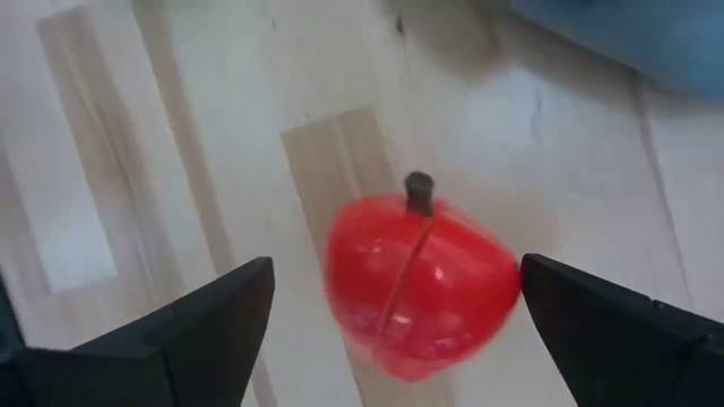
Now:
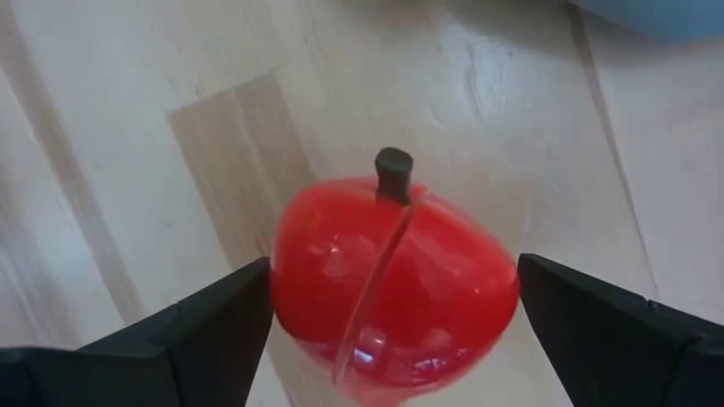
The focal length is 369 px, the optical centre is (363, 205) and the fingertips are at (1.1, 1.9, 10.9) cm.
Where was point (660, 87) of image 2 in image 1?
[704, 137]
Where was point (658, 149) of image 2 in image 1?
[700, 190]
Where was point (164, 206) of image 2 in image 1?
[269, 205]
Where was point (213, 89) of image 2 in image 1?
[320, 114]
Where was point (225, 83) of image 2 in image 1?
[331, 110]
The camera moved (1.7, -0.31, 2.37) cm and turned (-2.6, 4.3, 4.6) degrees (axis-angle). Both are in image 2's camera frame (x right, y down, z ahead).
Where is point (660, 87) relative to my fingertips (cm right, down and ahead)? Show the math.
Match in image 1: (704, 137)
Lens distortion: small
Corrected for the turn = (704, 137) rotated by (2.6, -4.3, -4.6) degrees = (652, 100)
Shift in y = 100 − 87 = 13 px
Pixels from centre = 100 − 205 = -105 px
Depth = (focal length × move down − pixels from centre × move ahead) / shift = (369 × (-0.31) − (-105) × 2.37) / 13 = (-114.39 − (-248.85)) / 13 = 134.46 / 13 = 10.3 cm
Right of the camera = (x − centre x) × depth / focal length = (660 − 363) × 10.3 / 369 = 8.3 cm
Down from the camera = (y − centre y) × depth / focal length = (87 − 205) × 10.3 / 369 = -3.3 cm
Offset = (right, down, depth) − fingertips = (8.3, -3.3, 10.3) − (1.1, 1.9, 10.9) = (7.2, -5.2, -0.6) cm
Between the fingers? no
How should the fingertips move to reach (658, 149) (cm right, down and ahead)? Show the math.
Match in image 1: (700, 190)
Lens distortion: small
Corrected for the turn = (700, 190) rotated by (2.6, -4.3, -4.6) degrees = (651, 150)
Shift in x = 651 − 658 = -7 px, too small to triangulate
Depth ≈ 11.6 cm
Right of the camera = (x − centre x) × depth / focal length = (658 − 363) × 11.6 / 369 = 9.3 cm
Down from the camera = (y − centre y) × depth / focal length = (149 − 205) × 11.6 / 369 = -1.8 cm
Offset = (right, down, depth) − fingertips = (9.3, -1.8, 11.6) − (1.1, 1.9, 10.9) = (8.2, -3.7, 0.7) cm
Between the fingers? no
